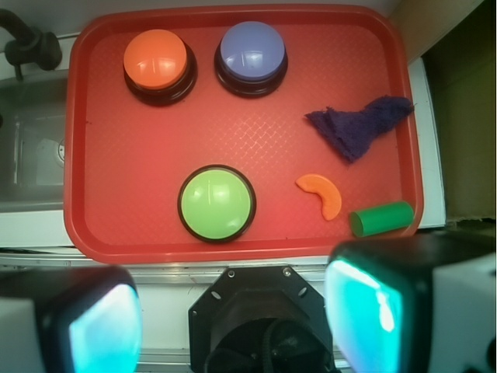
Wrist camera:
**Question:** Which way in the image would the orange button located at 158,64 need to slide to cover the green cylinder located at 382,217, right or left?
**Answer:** right

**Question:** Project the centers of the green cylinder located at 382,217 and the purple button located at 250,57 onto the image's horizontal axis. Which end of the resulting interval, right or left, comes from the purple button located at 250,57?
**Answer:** left

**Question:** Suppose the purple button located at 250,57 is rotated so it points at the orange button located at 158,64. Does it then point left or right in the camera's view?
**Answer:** left

